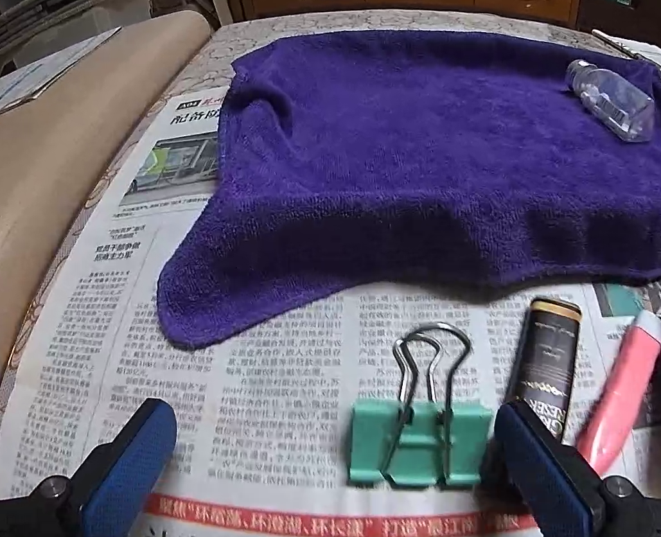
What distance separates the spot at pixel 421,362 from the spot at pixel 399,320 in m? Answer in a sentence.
The spot at pixel 399,320 lies at a distance from the spot at pixel 421,362 of about 0.019 metres.
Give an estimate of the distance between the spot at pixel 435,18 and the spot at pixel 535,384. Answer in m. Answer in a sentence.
As the crow flies, the spot at pixel 435,18 to the spot at pixel 535,384 is 0.468 metres.
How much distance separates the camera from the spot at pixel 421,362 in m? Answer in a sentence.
From where the picture was taken, the spot at pixel 421,362 is about 0.137 metres away.
